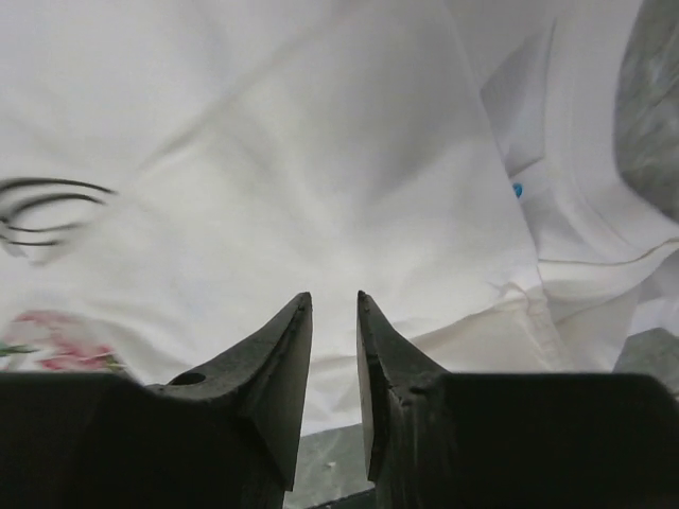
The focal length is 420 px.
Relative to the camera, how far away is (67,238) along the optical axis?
175 millimetres

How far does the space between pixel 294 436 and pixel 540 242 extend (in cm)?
15.3

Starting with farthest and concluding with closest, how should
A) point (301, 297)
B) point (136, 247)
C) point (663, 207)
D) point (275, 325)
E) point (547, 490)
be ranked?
point (663, 207)
point (136, 247)
point (301, 297)
point (275, 325)
point (547, 490)

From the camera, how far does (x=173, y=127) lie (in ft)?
0.49

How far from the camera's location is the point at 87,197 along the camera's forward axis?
0.539ft

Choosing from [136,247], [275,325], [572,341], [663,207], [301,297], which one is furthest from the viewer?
[572,341]

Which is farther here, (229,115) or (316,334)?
(316,334)

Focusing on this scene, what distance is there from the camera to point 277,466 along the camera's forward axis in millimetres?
93

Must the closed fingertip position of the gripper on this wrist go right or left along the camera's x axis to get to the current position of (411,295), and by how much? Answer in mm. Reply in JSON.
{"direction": "right", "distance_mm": 38}

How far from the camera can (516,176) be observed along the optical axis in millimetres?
181

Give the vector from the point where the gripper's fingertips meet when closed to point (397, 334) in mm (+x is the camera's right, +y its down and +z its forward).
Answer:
(18, 2, -44)

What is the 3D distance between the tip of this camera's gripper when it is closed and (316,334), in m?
0.08

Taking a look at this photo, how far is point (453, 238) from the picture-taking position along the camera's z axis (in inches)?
7.65

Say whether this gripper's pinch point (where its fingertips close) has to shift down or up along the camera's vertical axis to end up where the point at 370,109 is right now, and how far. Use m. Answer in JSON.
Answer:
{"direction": "up", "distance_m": 0.071}

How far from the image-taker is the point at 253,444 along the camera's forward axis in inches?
2.80

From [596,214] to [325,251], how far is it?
13.2 cm

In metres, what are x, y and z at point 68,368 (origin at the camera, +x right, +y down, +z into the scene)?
(-0.155, 0.064, 0.229)

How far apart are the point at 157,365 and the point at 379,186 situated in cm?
16.4

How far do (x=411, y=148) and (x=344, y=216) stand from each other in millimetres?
41

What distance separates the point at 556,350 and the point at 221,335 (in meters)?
0.18

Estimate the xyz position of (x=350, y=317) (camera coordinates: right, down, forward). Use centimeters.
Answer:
(0.1, 3.4, 22.0)

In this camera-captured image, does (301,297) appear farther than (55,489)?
Yes

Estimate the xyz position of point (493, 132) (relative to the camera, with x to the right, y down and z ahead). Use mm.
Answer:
(58, -48, 166)

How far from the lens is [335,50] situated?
0.14m

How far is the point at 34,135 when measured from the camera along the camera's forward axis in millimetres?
146

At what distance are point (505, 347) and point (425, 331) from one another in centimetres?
4.4

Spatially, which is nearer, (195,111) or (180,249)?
(195,111)
